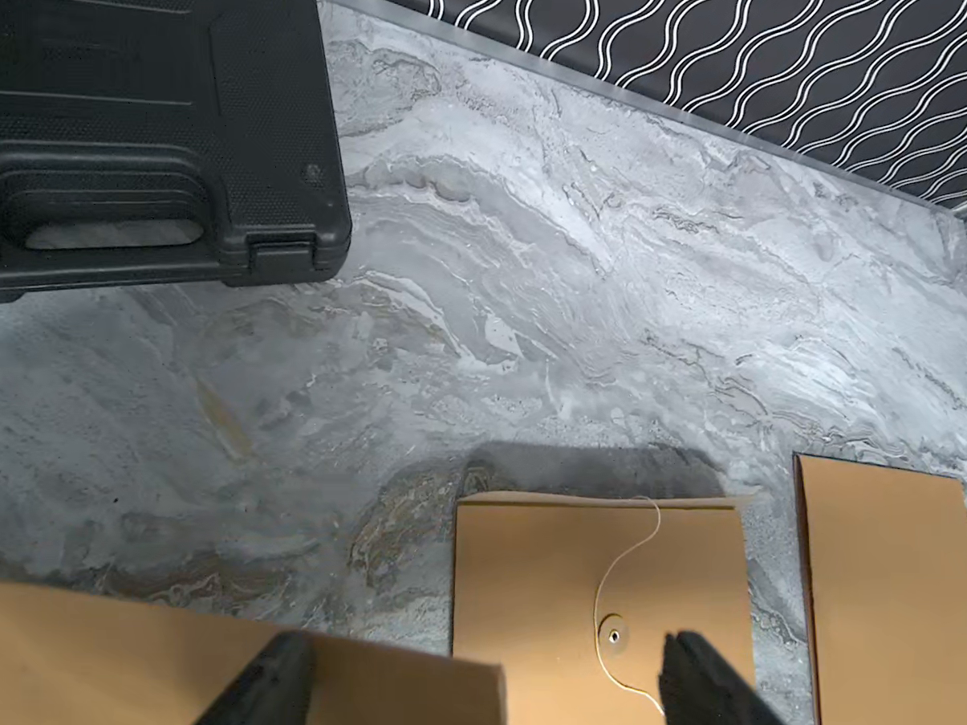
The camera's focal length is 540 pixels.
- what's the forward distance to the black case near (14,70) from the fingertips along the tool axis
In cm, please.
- 21.4 centimetres
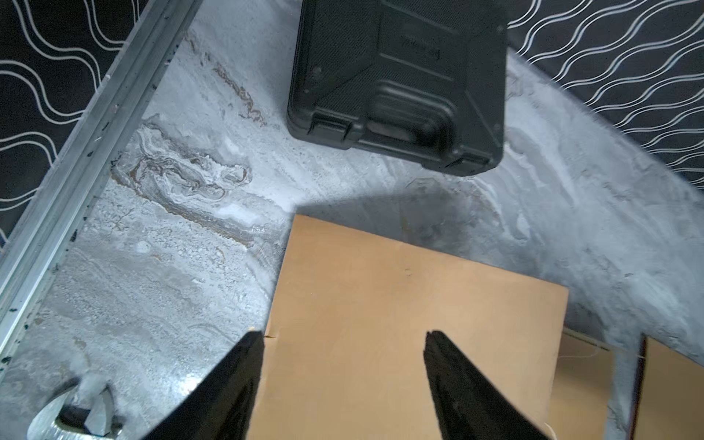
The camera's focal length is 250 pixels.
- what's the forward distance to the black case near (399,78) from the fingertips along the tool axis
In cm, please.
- 19.9 centimetres
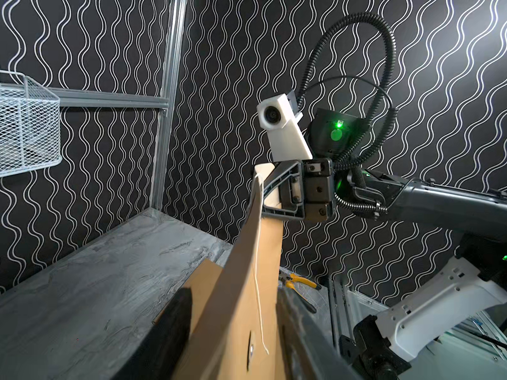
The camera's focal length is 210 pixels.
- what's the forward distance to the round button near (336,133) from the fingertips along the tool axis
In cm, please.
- 19.9 centimetres
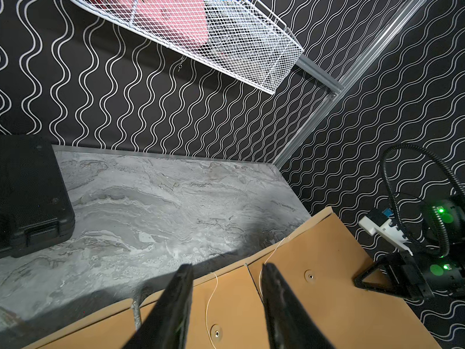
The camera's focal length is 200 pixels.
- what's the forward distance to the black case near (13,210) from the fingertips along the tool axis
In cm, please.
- 14.4 centimetres
